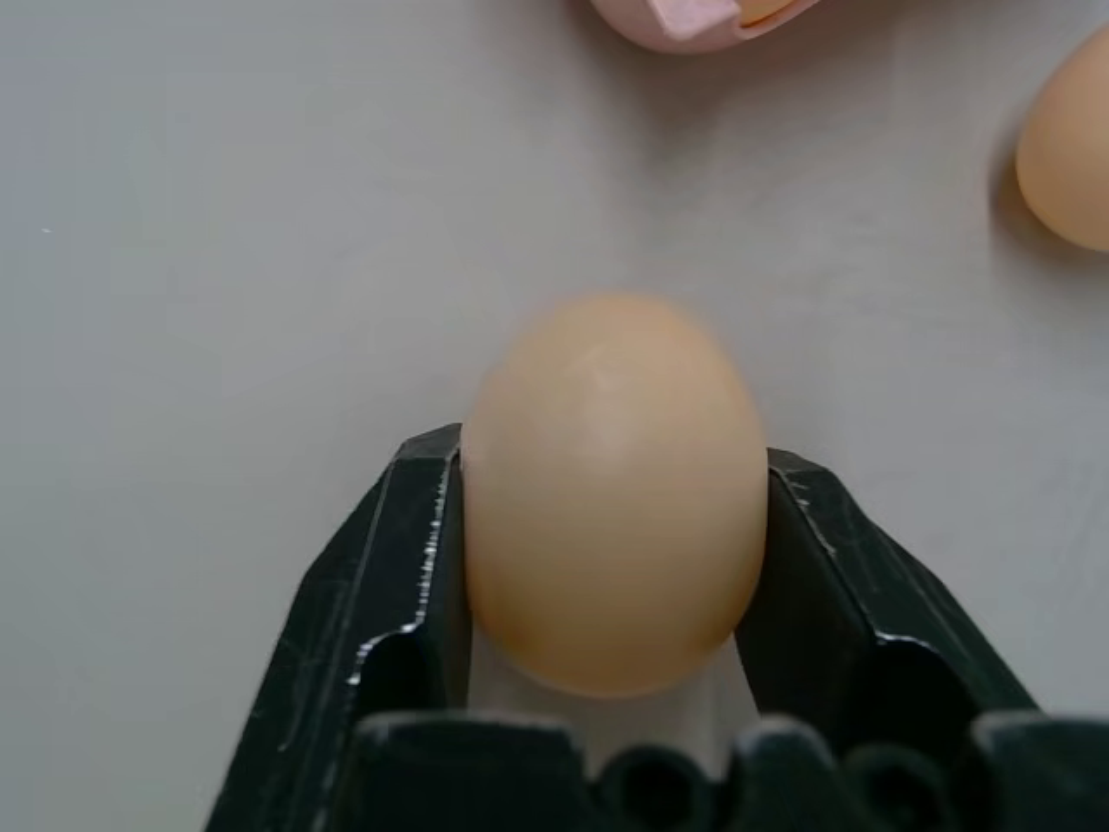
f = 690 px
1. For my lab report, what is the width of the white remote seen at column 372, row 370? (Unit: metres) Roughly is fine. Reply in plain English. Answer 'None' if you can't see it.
None
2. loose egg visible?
yes
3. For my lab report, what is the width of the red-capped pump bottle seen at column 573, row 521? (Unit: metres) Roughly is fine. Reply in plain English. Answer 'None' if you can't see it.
None
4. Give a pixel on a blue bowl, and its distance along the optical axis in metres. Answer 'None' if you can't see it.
None
